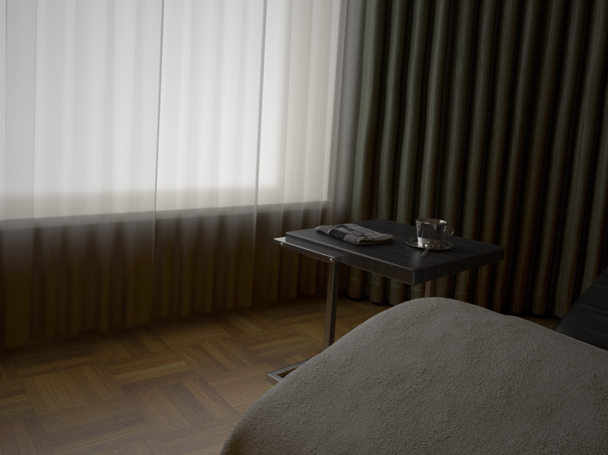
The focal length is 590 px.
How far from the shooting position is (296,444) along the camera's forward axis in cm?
106

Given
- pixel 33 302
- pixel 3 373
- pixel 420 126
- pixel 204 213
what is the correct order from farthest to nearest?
pixel 420 126, pixel 204 213, pixel 33 302, pixel 3 373

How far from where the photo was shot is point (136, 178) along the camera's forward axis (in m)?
2.22

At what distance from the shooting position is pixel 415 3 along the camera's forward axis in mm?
2581

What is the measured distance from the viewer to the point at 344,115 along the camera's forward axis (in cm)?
274

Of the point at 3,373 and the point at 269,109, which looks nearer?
the point at 3,373

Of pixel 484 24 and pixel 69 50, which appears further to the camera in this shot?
pixel 484 24

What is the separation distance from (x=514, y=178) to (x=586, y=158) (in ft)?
1.04

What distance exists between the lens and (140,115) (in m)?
2.18

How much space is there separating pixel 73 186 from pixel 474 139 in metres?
1.71

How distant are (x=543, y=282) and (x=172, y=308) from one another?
1.70m

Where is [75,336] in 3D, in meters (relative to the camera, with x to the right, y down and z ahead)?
(-0.88, 0.42, 2.31)

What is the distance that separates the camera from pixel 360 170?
110 inches

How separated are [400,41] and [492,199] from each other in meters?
0.83

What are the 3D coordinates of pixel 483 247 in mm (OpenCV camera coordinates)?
(574, 63, 1919)

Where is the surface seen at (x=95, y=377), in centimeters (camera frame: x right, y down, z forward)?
(-69, 50, 200)

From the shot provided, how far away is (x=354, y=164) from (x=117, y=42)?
1258mm

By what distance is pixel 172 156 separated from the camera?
2.31 m

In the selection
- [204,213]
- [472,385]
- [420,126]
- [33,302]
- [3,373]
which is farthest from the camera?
[420,126]

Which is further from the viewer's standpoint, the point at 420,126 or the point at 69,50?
the point at 420,126

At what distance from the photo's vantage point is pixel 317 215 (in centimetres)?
277

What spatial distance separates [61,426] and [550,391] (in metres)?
1.33

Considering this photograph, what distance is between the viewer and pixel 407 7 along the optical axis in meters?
2.60
